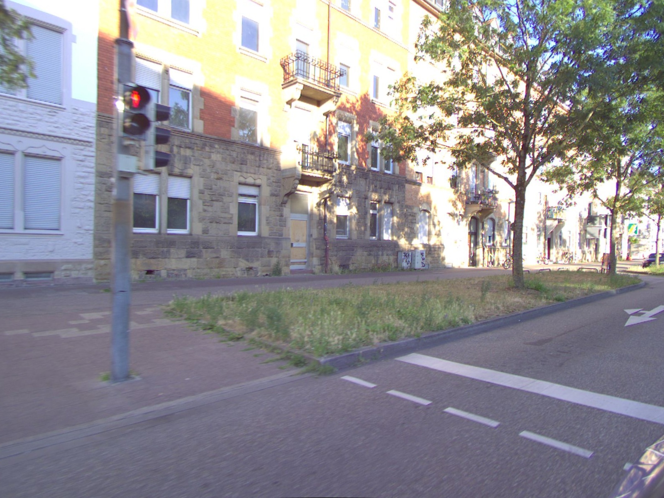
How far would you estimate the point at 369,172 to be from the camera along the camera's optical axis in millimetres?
20903

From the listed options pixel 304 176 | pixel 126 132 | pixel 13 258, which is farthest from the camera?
pixel 304 176

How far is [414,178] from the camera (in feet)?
77.5

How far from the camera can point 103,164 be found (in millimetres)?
12536

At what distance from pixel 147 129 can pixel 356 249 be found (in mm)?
16253

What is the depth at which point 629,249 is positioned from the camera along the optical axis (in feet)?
198

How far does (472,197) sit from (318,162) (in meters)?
14.6

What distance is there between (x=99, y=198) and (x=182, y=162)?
115 inches

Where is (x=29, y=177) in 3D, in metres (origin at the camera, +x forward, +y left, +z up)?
(11.43, 8.46, 1.93)

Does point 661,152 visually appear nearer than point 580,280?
No

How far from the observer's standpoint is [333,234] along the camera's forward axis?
1929 cm

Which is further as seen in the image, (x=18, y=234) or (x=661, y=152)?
(x=661, y=152)

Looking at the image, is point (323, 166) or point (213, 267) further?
point (323, 166)

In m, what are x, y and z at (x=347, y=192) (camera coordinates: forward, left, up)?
(19.92, -0.78, 2.62)

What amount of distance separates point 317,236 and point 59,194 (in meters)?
9.93

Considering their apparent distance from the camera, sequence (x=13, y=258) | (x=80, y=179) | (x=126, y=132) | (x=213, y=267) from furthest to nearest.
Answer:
(x=213, y=267)
(x=80, y=179)
(x=13, y=258)
(x=126, y=132)

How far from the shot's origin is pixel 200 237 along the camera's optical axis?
1466 cm

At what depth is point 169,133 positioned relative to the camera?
4.88 metres

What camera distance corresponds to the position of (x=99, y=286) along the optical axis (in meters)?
11.6

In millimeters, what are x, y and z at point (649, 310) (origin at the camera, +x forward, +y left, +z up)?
(10430, -7963, -1473)

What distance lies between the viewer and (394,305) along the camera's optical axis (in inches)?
342

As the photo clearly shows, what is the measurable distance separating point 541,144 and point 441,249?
1237 cm

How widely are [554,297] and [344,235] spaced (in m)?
10.4
